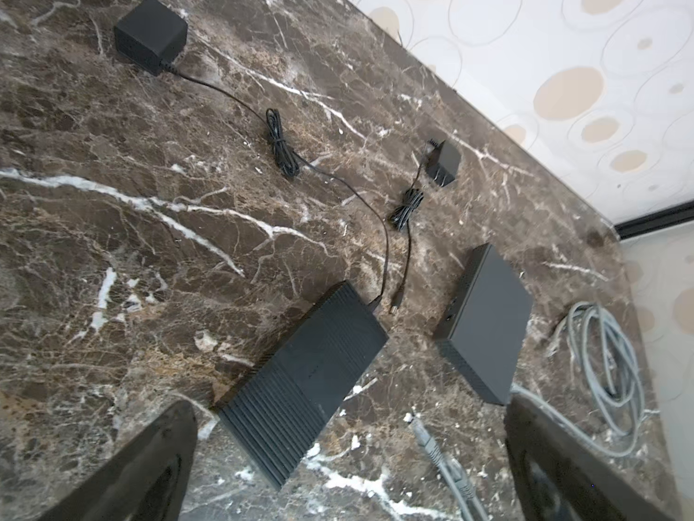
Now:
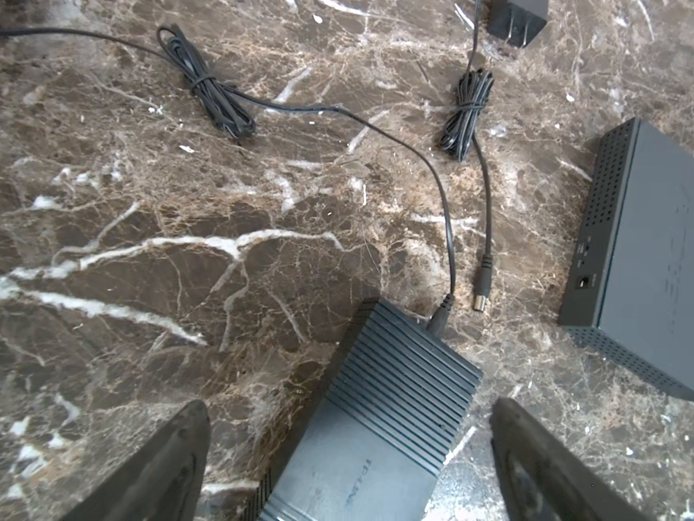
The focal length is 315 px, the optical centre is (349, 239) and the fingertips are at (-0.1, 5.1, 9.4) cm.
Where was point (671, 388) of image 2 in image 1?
[487, 393]
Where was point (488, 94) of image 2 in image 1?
[419, 203]
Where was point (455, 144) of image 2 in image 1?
[397, 222]
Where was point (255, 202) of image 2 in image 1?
[287, 211]
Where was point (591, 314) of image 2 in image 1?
[448, 333]
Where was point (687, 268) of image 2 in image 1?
[499, 331]
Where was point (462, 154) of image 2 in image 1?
[400, 228]
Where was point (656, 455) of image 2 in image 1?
[471, 433]
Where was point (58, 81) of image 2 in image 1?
[200, 109]
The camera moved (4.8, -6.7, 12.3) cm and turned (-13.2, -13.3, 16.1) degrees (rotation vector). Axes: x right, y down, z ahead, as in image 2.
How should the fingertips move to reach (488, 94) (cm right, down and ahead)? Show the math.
Match in image 1: (419, 203)
Lens distortion: small
With the camera's turn undone = (419, 203) rotated by (13.2, 13.3, -16.1) degrees = (482, 88)
Shift in x = 482 − 488 = -6 px, too small to triangulate
Depth by eye ≈ 21.8 cm
Right of the camera ≈ 9.6 cm
Down from the camera ≈ -9.4 cm
Offset = (right, down, depth) − fingertips = (9.6, -9.4, 21.8) − (-0.1, 5.1, 9.4) = (9.7, -14.5, 12.4) cm
Would the fingertips close on that exact spot? no
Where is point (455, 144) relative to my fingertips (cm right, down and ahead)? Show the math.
Match in image 1: (397, 222)
Lens distortion: small, but non-square pixels can throw off triangulation
Depth by eye ≈ 20.6 cm
Right of the camera ≈ 6.9 cm
Down from the camera ≈ -5.8 cm
Offset = (right, down, depth) − fingertips = (6.9, -5.8, 20.6) − (-0.1, 5.1, 9.4) = (7.0, -10.9, 11.2) cm
Would the fingertips close on that exact spot? no
